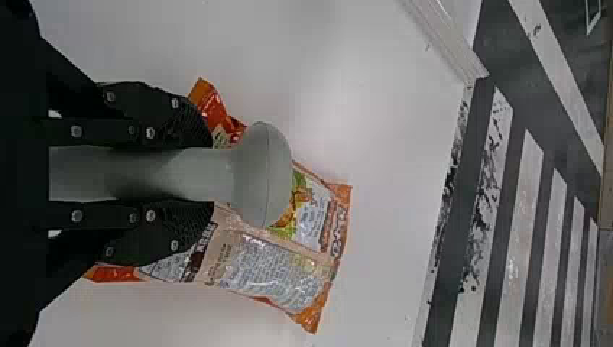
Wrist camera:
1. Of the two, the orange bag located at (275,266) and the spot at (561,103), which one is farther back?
the spot at (561,103)
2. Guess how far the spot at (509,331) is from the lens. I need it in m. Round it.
about 2.66 meters
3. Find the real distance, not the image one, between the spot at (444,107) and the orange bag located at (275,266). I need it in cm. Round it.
about 46 centimeters
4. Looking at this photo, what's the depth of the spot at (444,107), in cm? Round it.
about 58 centimeters
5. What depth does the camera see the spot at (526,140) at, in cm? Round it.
about 293 centimeters
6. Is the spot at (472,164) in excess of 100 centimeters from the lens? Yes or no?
yes
